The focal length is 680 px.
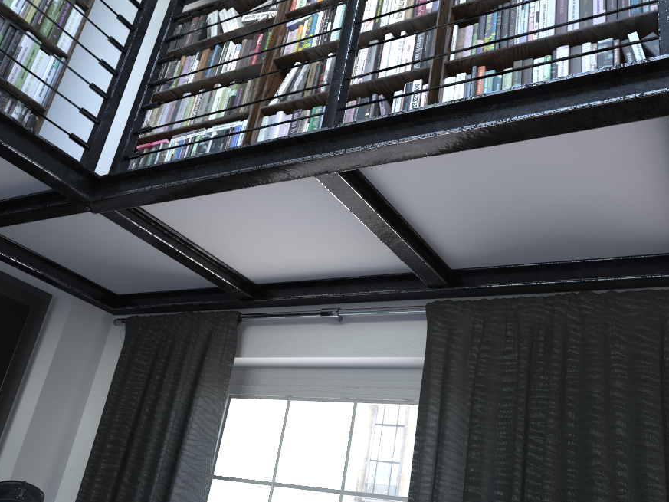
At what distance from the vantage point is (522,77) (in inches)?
95.0

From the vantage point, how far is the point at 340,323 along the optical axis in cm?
268

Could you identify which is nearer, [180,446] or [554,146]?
[554,146]

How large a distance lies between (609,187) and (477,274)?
69cm

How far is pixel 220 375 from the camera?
9.05ft

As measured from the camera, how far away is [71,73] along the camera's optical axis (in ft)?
10.9

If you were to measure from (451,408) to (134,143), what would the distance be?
1.38m

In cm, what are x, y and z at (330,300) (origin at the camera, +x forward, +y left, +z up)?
(269, 2, -19)

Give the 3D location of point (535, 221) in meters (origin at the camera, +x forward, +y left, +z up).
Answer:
(2.01, -0.60, 0.09)

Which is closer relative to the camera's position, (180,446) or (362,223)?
(362,223)

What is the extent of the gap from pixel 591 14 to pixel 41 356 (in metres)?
2.73

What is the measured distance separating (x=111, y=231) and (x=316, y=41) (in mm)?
1288

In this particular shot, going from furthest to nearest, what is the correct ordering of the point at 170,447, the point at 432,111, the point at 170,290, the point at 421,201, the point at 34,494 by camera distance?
the point at 170,290 > the point at 170,447 > the point at 34,494 > the point at 421,201 > the point at 432,111

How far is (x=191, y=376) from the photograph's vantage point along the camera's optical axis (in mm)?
2801

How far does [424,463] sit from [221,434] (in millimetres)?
1076

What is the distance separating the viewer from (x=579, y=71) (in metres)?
2.30

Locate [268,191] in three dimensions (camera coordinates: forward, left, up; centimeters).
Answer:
(213, 21, 18)

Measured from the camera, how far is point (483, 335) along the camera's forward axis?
2222 mm

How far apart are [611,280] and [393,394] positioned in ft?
2.93

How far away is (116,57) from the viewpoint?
3.57m

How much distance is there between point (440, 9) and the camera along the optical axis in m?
2.75

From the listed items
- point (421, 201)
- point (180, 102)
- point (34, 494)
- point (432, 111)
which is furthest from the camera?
point (180, 102)

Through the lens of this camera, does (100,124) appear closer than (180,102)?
Yes
